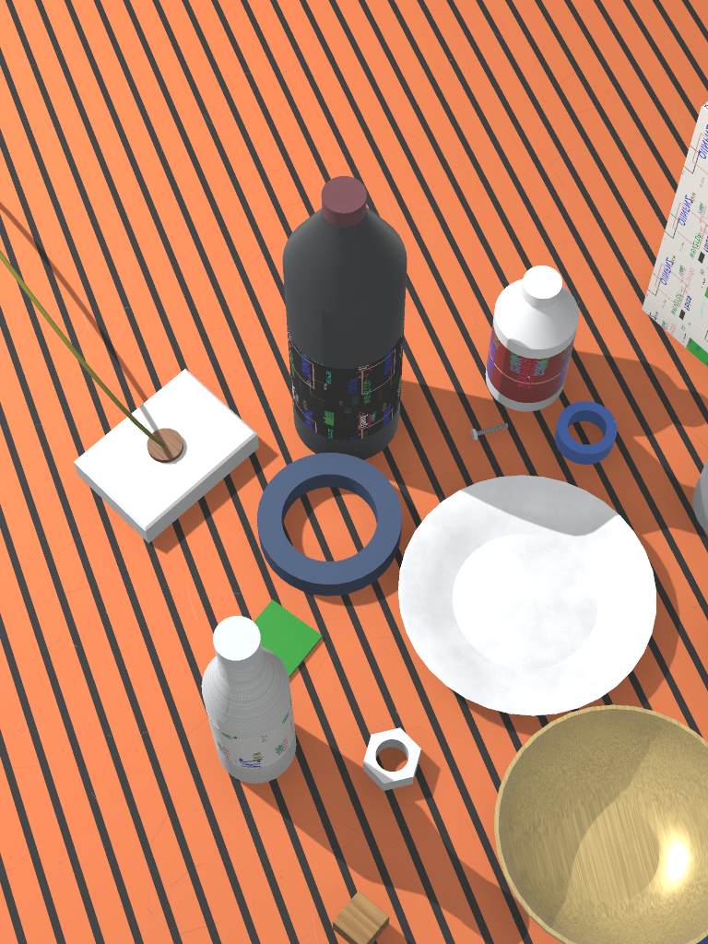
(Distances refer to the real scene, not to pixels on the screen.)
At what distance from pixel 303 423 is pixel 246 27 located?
0.45 metres

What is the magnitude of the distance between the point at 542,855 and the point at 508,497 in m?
0.28

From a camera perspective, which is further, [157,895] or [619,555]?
[619,555]

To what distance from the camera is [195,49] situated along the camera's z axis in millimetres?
1545

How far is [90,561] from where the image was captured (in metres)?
1.32

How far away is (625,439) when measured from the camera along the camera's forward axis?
1364 mm

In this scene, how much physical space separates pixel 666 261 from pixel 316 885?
0.56m

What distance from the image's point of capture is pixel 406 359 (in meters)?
1.40

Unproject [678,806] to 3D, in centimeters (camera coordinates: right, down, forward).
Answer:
(23.8, 24.5, 121.5)

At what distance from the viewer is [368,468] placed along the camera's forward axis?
1.33m

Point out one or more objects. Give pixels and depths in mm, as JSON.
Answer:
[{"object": "bottle", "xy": [531, 340], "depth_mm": 1281}]

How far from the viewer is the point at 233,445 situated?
133.1 centimetres

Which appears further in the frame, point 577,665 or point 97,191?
point 97,191

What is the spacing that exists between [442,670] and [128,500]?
0.28 meters

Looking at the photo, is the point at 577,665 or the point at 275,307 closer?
the point at 577,665

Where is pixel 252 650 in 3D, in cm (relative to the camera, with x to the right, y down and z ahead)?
(-6.4, 11.2, 104.0)

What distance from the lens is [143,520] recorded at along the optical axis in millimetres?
1302

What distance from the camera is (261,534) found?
1.30 meters
